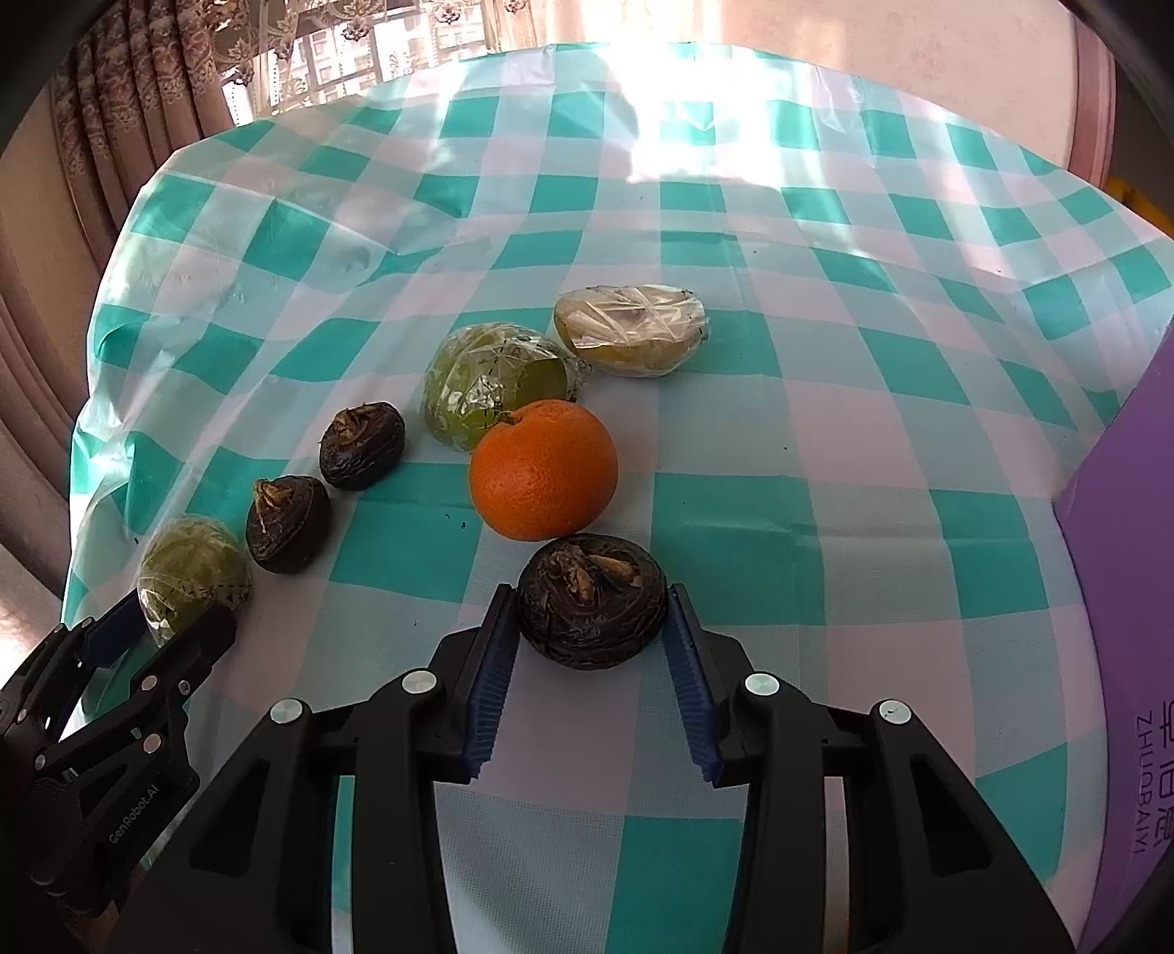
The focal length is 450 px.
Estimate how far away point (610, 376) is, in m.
0.192
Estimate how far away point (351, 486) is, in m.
0.160
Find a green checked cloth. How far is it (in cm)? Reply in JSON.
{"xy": [935, 316], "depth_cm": 21.8}
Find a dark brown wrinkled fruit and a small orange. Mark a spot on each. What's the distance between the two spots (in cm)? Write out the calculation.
Dark brown wrinkled fruit: pixel (593, 597), depth ≈ 10.7 cm
Small orange: pixel (544, 472), depth ≈ 12.0 cm
Difference in the image plane ≈ 3.3 cm
Depth difference = 12.0 - 10.7 = 1.3 cm
Total distance = sqrt(difference in the image plane^2 + depth difference^2) = sqrt(3.3^2 + 1.3^2) = 3.5 cm
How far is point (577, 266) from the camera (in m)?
0.263
